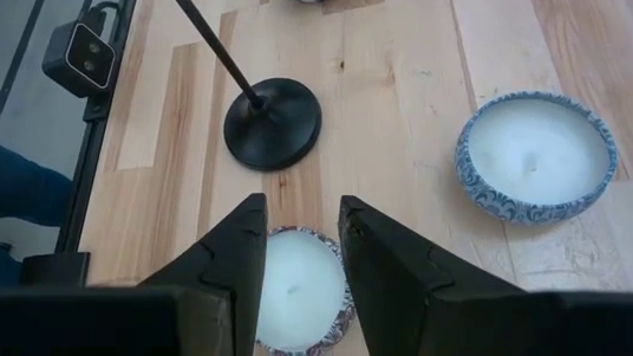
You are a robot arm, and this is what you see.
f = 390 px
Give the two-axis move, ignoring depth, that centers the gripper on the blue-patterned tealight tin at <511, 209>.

Right by 10.1 centimeters and down by 3.3 centimeters

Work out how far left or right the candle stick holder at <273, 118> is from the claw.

Left by 0.6 centimeters

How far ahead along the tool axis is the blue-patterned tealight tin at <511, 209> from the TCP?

5.6 centimeters

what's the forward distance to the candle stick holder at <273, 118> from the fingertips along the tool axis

14.8 centimeters

